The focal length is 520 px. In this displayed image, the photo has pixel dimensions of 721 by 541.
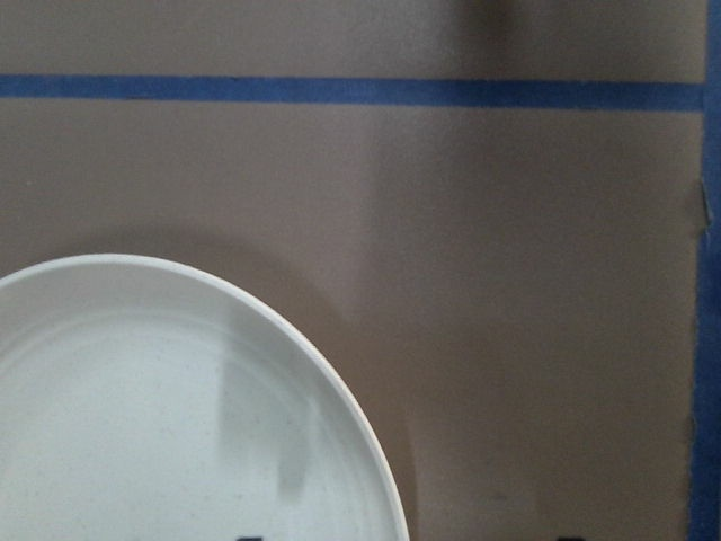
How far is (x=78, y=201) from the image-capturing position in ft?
0.68

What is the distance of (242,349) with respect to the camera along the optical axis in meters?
0.18

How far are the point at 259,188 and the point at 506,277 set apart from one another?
0.312 ft

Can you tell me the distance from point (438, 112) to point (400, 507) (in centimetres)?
13.3

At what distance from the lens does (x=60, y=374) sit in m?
0.19

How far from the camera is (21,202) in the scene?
0.21 metres

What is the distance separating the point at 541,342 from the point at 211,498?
0.13 meters

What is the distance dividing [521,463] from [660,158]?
112mm

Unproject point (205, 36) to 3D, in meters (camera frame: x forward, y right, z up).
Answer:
(0.202, -0.061, 0.090)

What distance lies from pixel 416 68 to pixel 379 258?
7.0 cm

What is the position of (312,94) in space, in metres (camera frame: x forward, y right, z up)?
(0.194, -0.018, 0.065)

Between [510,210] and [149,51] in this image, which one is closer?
[510,210]

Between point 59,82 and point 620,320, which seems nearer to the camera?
point 620,320

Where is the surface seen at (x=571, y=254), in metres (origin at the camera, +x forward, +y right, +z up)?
(0.176, 0.071, 0.005)

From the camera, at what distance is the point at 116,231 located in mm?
203

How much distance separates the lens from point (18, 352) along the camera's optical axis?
0.19 m

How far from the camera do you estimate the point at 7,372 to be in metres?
0.19

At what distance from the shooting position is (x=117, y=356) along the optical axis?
19.1cm

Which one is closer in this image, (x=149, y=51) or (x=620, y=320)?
(x=620, y=320)

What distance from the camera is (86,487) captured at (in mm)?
191

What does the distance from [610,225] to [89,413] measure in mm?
197
